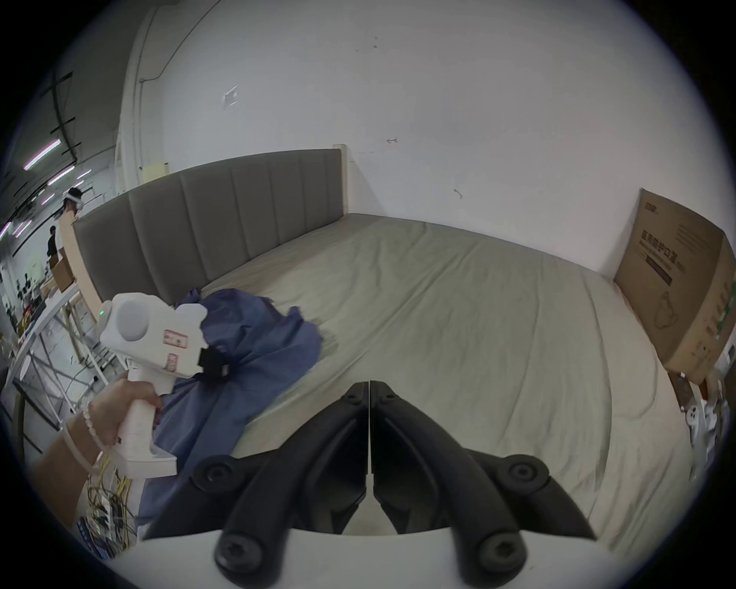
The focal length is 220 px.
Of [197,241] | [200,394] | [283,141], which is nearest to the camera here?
[200,394]

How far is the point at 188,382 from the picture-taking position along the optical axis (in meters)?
0.271

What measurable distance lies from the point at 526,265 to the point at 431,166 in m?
0.588

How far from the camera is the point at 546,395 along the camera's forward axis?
0.837ft

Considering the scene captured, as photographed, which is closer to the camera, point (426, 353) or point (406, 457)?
point (406, 457)

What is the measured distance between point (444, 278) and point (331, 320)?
0.316 metres

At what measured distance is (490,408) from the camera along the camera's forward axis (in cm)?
25.8

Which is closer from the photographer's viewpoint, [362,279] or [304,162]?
[362,279]

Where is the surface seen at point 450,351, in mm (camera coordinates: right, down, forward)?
(144, 98, 355)

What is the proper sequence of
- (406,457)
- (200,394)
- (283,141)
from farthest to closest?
(283,141) > (200,394) > (406,457)

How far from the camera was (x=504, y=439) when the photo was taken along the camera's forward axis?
216 mm

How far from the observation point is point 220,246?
558mm

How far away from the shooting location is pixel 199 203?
0.453 metres

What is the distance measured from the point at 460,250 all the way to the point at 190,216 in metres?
0.852

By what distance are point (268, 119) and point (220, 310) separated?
1.368 m

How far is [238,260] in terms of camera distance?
0.636 m

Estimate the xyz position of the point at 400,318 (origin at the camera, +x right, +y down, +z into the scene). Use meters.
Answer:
(0.065, 0.046, 0.426)

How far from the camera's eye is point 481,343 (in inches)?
14.37

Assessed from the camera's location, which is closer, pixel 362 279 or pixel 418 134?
pixel 362 279

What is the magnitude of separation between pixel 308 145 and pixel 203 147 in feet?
4.820

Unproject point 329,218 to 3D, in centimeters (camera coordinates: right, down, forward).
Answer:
(-18.4, -36.9, 100.5)

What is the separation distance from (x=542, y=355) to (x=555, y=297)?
27.7 centimetres

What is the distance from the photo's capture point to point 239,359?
32.4 centimetres
